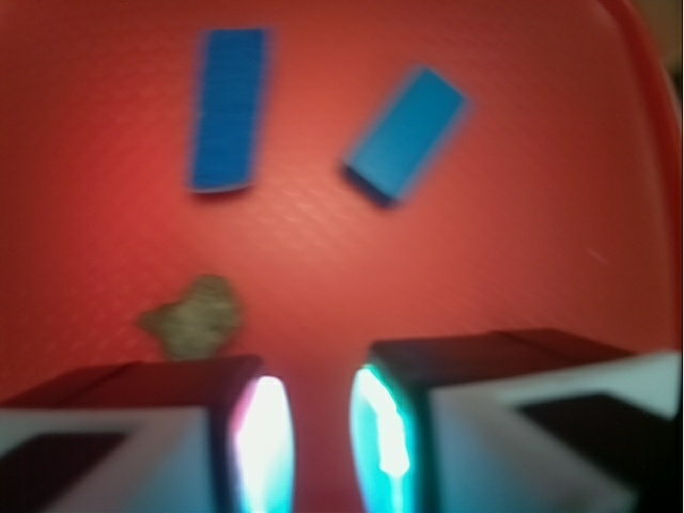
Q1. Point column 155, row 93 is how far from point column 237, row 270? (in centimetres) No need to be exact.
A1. It comes to 9 centimetres.

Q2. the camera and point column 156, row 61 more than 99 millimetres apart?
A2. Yes.

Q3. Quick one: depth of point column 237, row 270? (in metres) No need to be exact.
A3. I'd estimate 0.15 metres.

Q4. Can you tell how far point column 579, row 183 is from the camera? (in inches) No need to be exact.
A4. Looks like 7 inches.

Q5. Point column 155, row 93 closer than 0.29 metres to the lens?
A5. Yes.

